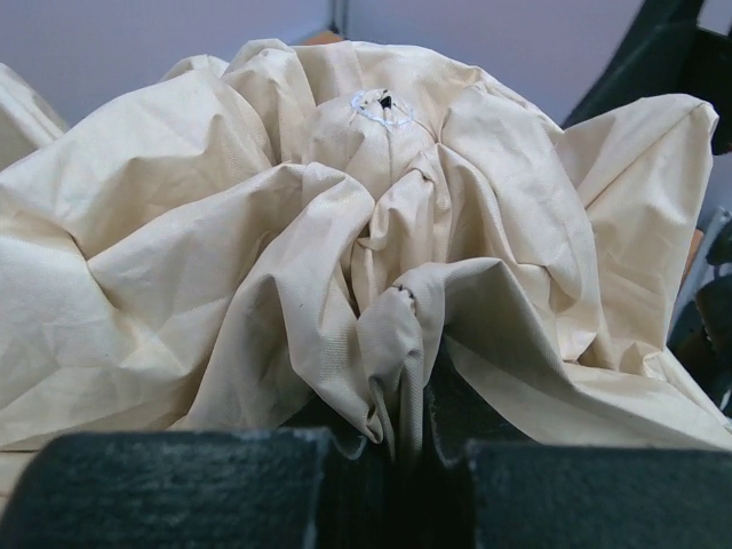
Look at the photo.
Question: Depth of the point at 80,198 from the viewer? Roughly is fine.
Answer: roughly 10 cm

Question: Length of the straight line joining the point at 80,198 and the point at 55,79? Roughly is fine.
Answer: roughly 63 cm

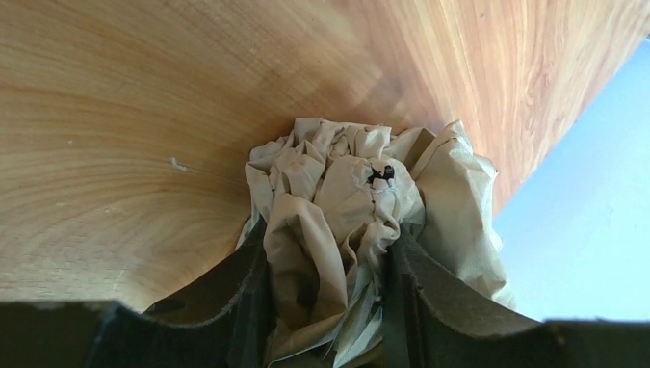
Question: Depth of the point at 272,124 from the viewer? Roughly is fine.
Answer: roughly 12 cm

Question: Length of the straight line joining the point at 640,186 and the point at 4,32? Roughly is fine.
Answer: roughly 82 cm

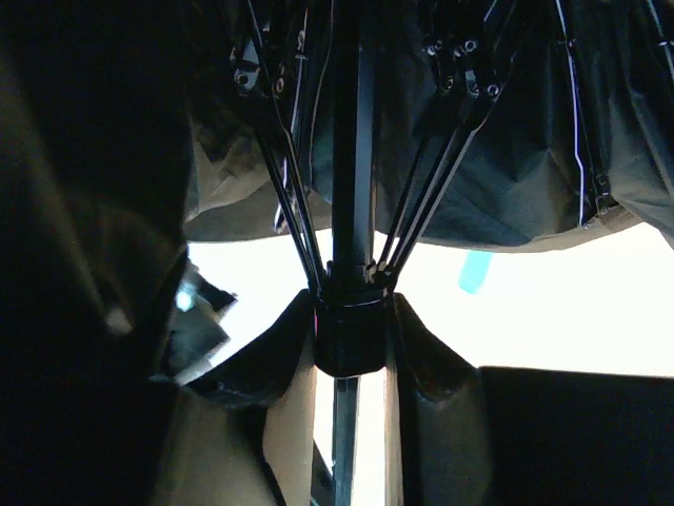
Question: Depth of the point at 343,116 from the viewer? Roughly is fine.
Answer: roughly 12 cm

Question: Length of the straight line joining the point at 343,116 and the point at 352,393? Roughly is fine.
Answer: roughly 7 cm

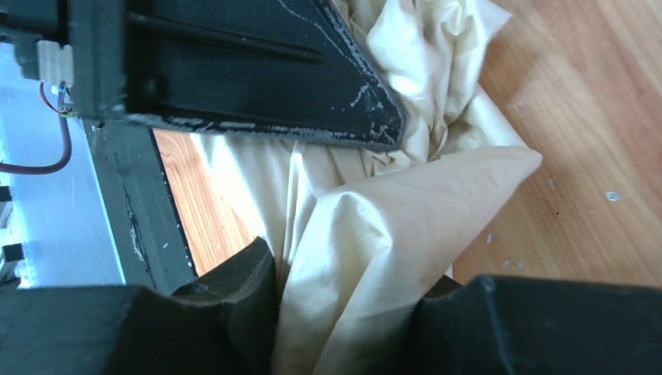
Question: Depth of the point at 65,27 from the viewer? Roughly is fine.
Answer: roughly 8 cm

Question: Length of the straight line joining the point at 635,56 and the point at 538,305? Roughly is fine.
Answer: roughly 11 cm

